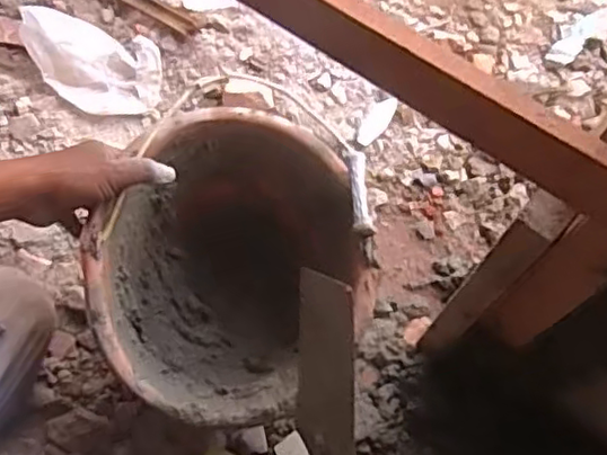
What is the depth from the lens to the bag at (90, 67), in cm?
98.7
